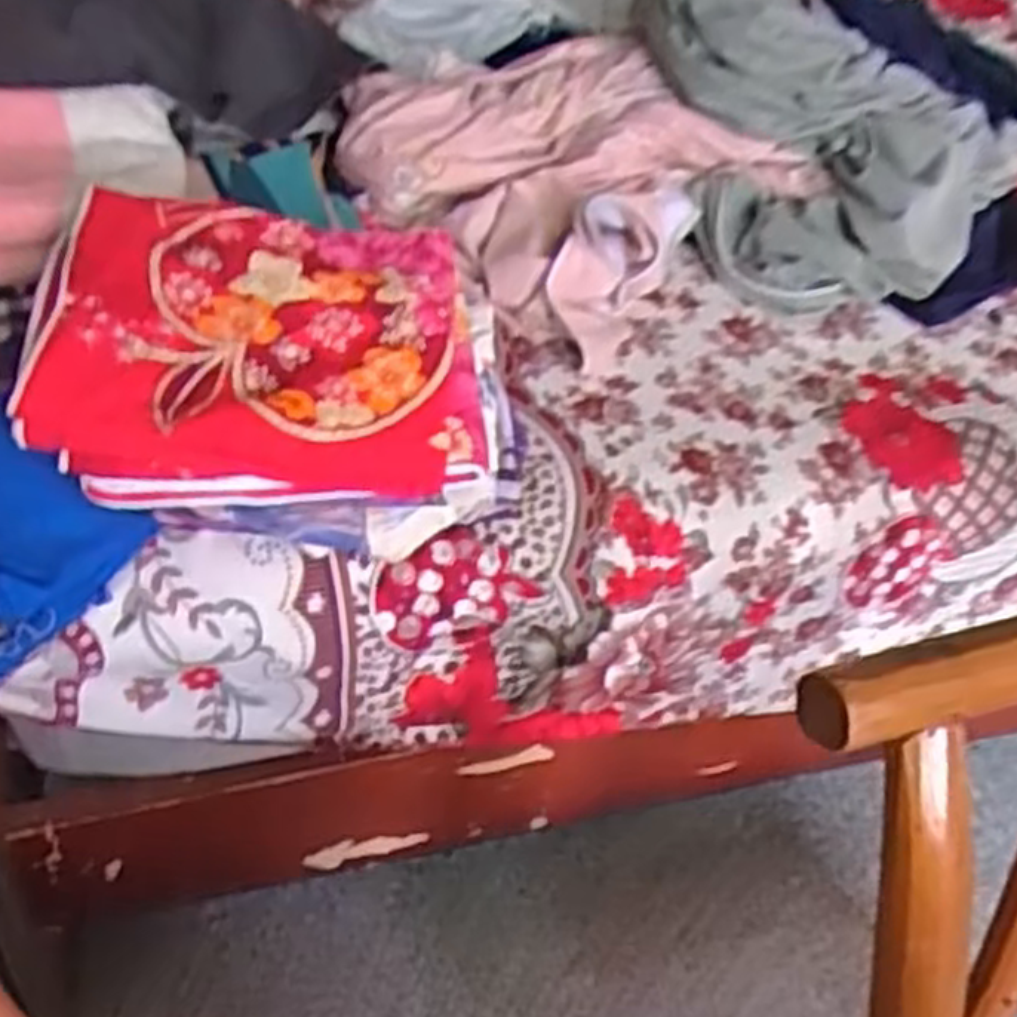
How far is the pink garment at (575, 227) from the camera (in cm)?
84.9
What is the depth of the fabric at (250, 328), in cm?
60.9
